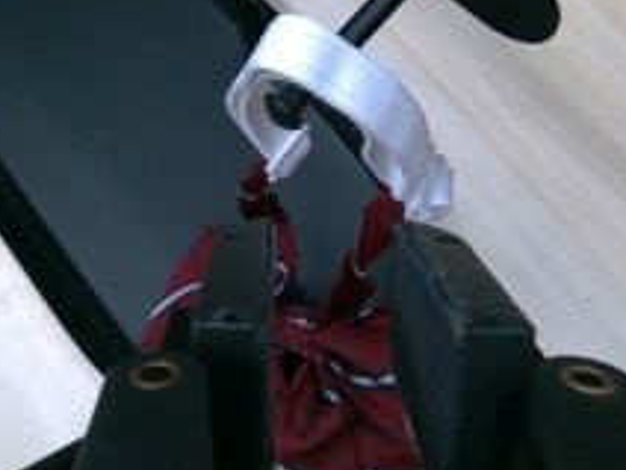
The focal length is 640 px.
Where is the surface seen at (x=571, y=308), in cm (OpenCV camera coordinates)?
(10.7, 3.1, 27.6)

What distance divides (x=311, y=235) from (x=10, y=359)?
0.492 feet

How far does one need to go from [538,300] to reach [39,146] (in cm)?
24.2

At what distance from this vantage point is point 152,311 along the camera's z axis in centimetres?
28.6

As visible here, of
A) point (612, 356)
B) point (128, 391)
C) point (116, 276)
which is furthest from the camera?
point (116, 276)

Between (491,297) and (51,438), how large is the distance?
257 mm

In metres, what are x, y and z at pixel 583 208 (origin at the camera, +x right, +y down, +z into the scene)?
(0.116, -0.012, 0.284)

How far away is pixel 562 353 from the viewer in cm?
27.2

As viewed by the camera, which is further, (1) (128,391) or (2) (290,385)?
(2) (290,385)

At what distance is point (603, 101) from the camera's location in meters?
0.29

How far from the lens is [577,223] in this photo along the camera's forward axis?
28.3cm

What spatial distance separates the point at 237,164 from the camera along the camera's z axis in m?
0.30

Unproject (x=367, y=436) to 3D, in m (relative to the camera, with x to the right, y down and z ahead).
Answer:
(0.020, 0.074, 0.240)

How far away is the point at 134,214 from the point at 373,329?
0.13 m

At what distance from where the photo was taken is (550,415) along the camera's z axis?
0.212ft

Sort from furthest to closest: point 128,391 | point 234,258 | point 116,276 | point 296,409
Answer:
point 116,276 > point 296,409 > point 234,258 > point 128,391

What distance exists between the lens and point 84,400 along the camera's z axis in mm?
282

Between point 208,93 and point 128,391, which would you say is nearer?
point 128,391

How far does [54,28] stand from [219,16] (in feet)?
0.29

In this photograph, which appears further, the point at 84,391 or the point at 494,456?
the point at 84,391

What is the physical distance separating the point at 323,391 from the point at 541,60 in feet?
0.59

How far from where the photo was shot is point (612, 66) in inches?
11.68

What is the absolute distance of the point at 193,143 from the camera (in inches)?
11.86
